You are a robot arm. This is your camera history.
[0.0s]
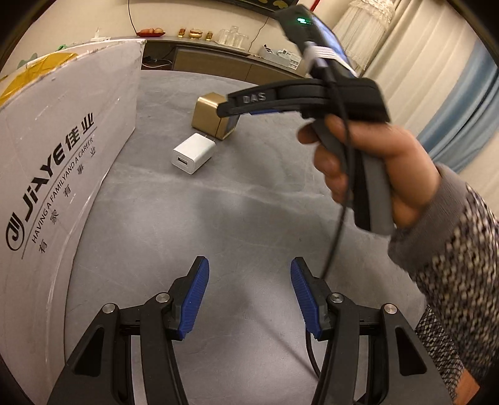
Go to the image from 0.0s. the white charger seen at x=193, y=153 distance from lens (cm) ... 18
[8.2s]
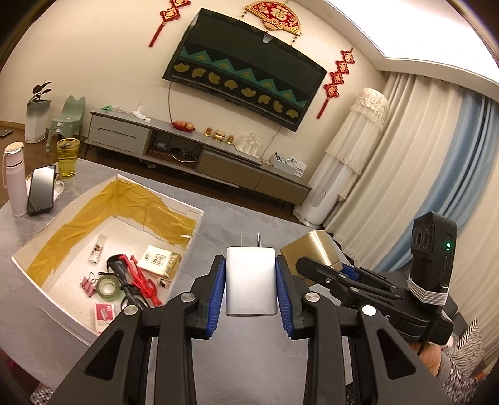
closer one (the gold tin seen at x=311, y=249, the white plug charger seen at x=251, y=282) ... white plug charger
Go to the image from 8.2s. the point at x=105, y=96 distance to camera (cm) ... 123
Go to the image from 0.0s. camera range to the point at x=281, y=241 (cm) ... 19
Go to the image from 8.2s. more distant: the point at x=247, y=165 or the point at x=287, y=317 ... point at x=247, y=165
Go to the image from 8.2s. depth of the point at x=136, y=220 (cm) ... 40
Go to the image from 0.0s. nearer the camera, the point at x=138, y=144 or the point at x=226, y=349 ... point at x=226, y=349
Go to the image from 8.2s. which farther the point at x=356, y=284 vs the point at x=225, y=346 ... point at x=225, y=346
